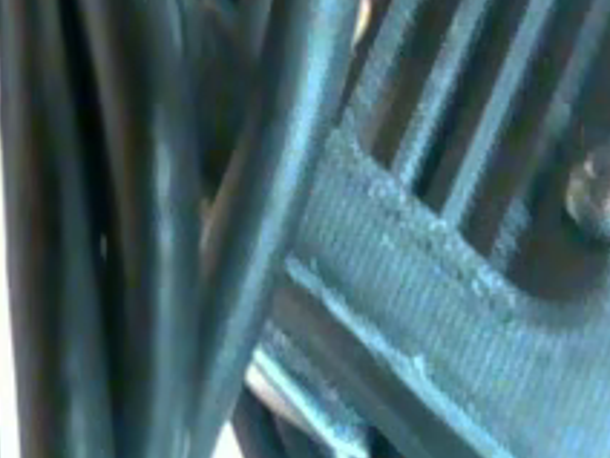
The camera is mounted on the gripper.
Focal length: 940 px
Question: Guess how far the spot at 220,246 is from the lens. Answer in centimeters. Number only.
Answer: 6.9

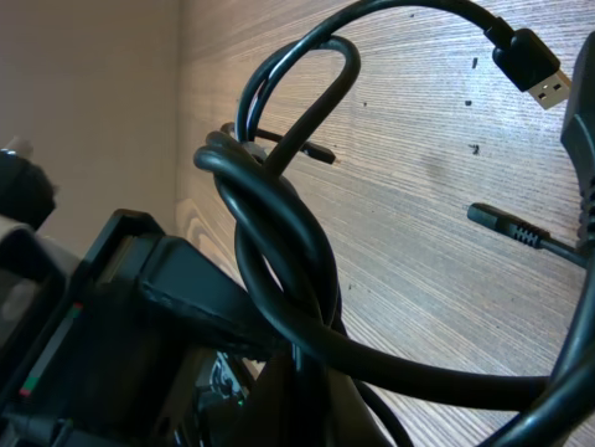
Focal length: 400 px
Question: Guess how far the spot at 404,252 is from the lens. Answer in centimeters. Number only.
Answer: 31.5

